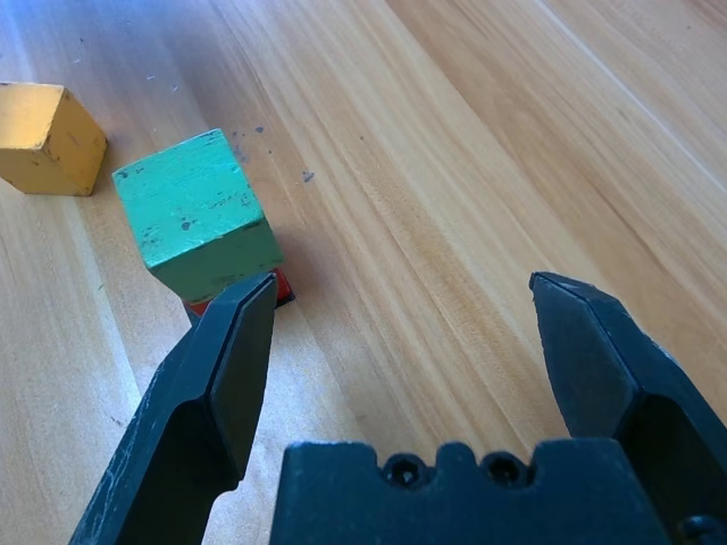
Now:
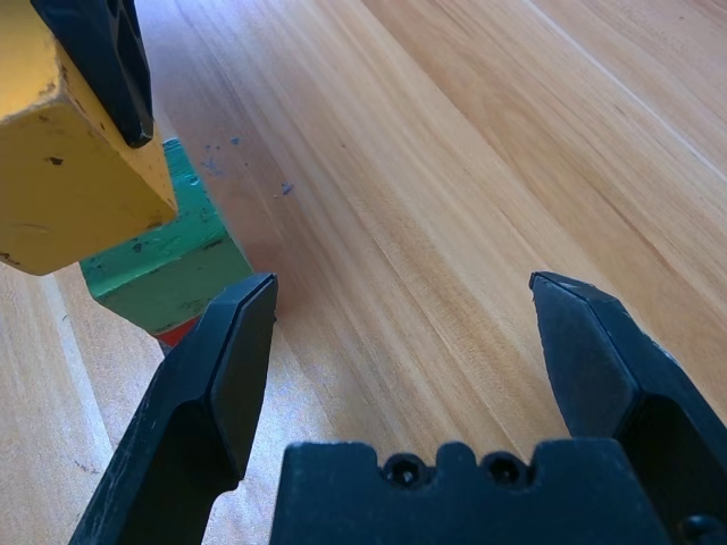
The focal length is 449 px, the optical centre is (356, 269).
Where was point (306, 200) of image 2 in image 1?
[325, 188]
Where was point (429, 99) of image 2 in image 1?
[444, 96]
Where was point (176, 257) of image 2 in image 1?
[219, 235]
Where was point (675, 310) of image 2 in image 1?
[662, 304]
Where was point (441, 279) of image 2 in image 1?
[448, 267]
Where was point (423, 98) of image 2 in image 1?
[438, 95]
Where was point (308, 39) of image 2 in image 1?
[331, 33]
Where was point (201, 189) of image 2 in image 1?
[242, 176]
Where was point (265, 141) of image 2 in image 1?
[288, 130]
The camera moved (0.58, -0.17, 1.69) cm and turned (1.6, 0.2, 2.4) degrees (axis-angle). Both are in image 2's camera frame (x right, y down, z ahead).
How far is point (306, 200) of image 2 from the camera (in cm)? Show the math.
Match in image 1: (325, 188)
Lens distortion: small
Without the rotation = (325, 188) rotated by (-1.6, -0.2, -2.4) degrees = (320, 202)
Shift in x = 320 - 306 = 14 px
Pixels from centre = 320 - 356 = -36 px
Depth = (focal length × move right - pixels from centre × move ahead) / shift = (449 × 0.58 - (-36) × 1.69) / 14 = (260.42 - (-60.84)) / 14 = 321.26 / 14 = 22.9 cm
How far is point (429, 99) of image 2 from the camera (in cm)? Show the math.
Match in image 1: (444, 96)
Lens distortion: small
Without the rotation = (444, 96) rotated by (-1.6, -0.2, -2.4) degrees = (434, 107)
Shift in y = 107 - 99 = 8 px, too small to triangulate
Depth ≈ 24.5 cm
